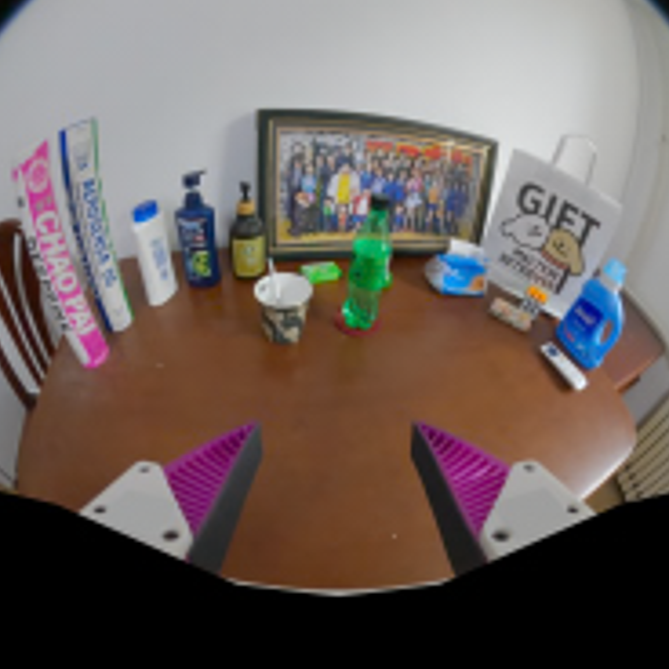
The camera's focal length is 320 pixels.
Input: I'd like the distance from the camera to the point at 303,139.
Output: Approximately 23.2 in.
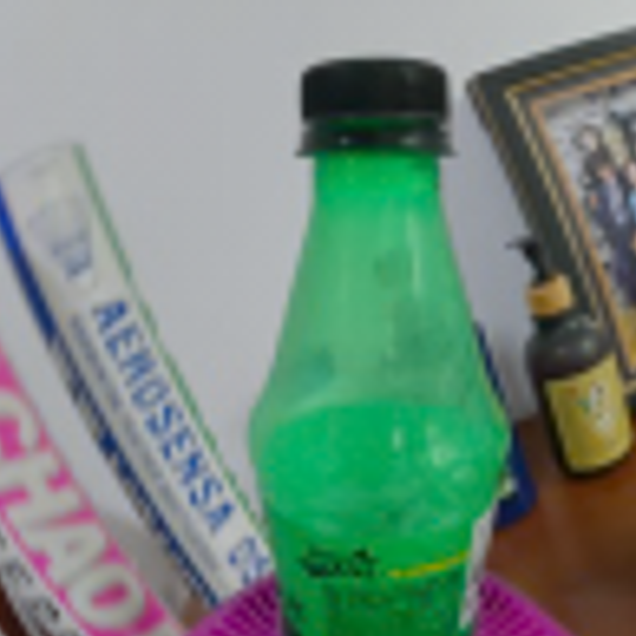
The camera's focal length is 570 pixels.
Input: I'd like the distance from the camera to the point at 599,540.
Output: Approximately 14.4 in.
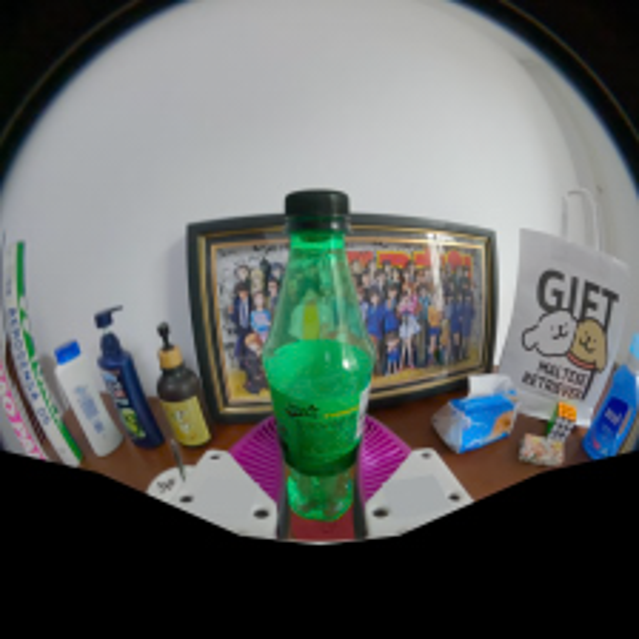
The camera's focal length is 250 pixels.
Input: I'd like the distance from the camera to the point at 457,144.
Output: Approximately 16.7 in.
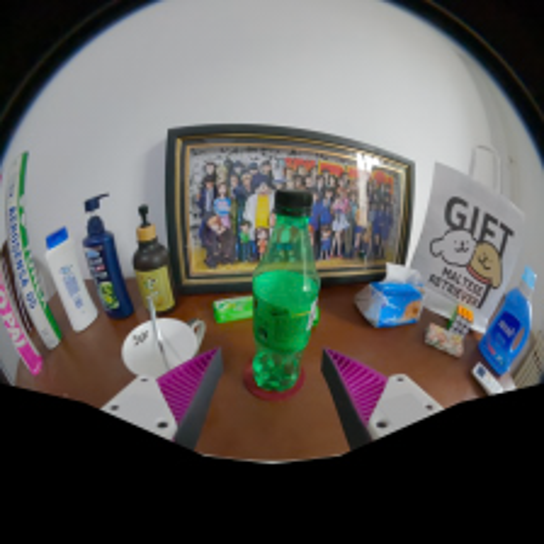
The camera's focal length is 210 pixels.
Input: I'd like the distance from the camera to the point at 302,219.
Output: Approximately 6.3 in.
